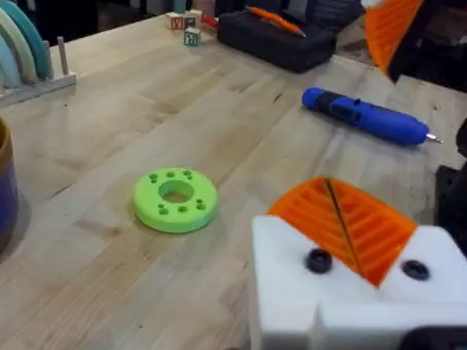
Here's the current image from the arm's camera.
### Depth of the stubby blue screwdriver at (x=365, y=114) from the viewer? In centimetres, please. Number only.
60

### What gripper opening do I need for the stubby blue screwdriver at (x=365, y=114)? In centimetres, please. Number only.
5

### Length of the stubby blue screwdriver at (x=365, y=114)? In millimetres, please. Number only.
233

